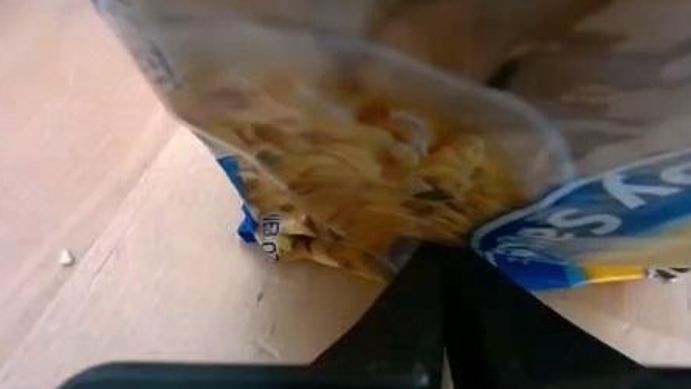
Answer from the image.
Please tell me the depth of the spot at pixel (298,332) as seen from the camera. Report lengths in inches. 4 inches
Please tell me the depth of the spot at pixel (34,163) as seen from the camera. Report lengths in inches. 5 inches
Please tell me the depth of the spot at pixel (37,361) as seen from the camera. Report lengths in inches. 4 inches
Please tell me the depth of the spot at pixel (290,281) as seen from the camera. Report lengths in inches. 4 inches
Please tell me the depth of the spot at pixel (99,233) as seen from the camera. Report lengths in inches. 4 inches
